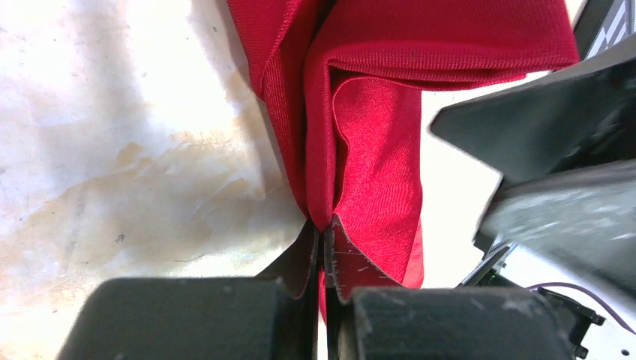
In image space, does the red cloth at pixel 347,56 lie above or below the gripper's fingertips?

Above.

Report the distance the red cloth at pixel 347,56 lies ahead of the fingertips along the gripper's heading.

0.011 meters.

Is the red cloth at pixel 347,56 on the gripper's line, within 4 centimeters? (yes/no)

No.

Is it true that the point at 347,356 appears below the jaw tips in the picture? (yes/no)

Yes.

